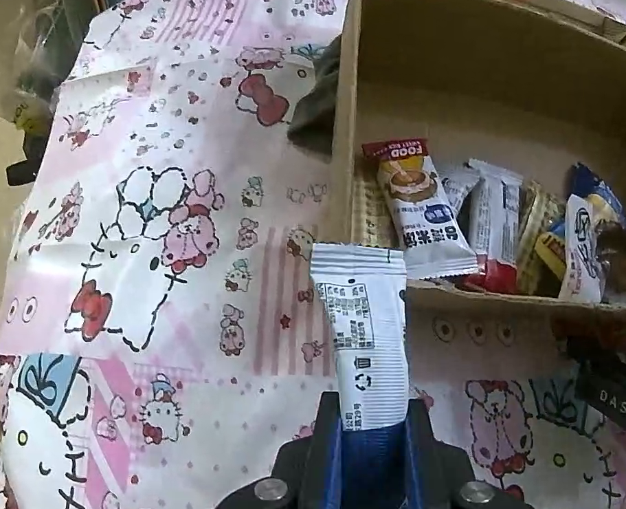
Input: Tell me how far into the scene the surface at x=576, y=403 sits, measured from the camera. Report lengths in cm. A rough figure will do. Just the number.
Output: 23
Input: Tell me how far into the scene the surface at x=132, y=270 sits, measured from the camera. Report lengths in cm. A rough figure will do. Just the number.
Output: 26
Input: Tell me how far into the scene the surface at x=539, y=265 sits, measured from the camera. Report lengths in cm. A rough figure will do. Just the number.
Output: 25
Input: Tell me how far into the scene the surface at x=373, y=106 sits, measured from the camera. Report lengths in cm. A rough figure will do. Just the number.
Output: 30
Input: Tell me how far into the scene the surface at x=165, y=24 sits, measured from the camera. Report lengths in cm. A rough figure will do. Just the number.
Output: 40
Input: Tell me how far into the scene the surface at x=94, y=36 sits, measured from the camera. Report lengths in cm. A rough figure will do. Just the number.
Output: 39
